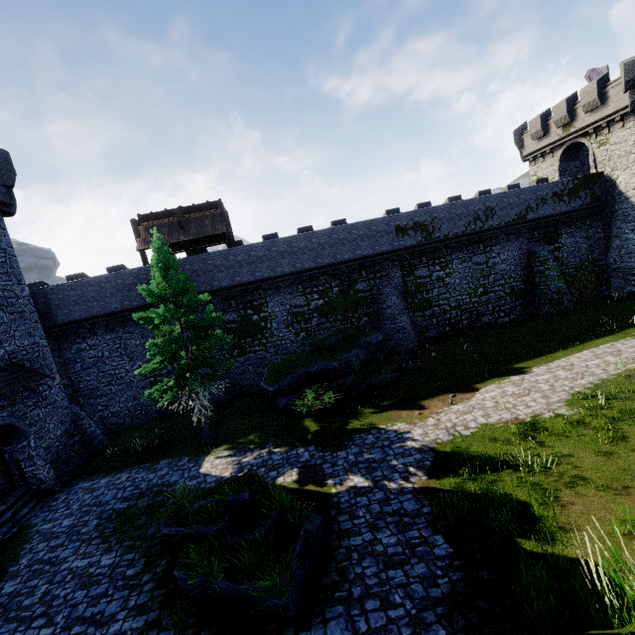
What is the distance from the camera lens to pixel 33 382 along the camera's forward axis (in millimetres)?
15844

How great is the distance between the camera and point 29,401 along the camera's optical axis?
1534 centimetres

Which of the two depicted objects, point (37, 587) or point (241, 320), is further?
point (241, 320)

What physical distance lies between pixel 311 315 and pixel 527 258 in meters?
18.6

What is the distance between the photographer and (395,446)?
40.4ft

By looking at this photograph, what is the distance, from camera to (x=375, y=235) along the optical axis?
23594 millimetres

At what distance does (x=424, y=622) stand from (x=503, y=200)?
27.2m

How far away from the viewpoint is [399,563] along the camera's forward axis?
24.4ft

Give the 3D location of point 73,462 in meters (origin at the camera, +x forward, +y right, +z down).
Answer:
(16.92, -12.98, 7.75)

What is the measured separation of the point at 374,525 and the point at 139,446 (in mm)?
13553

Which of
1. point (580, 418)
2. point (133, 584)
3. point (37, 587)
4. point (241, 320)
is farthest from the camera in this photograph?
point (241, 320)

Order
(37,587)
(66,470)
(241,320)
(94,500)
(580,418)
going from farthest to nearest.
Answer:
1. (241,320)
2. (66,470)
3. (94,500)
4. (580,418)
5. (37,587)

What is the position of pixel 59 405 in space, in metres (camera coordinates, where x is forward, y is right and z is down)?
(17.19, -13.99, 4.75)

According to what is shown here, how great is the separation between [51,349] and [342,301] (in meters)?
20.3

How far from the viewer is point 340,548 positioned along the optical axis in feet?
26.7

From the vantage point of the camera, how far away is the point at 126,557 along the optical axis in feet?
32.7

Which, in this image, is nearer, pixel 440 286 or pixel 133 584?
pixel 133 584

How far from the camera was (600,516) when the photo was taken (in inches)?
293

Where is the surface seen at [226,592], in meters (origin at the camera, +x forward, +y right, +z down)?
(7.32, -2.09, 6.35)

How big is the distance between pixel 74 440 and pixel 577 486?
2242cm

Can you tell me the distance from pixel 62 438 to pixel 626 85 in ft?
139

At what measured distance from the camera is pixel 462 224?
2456cm
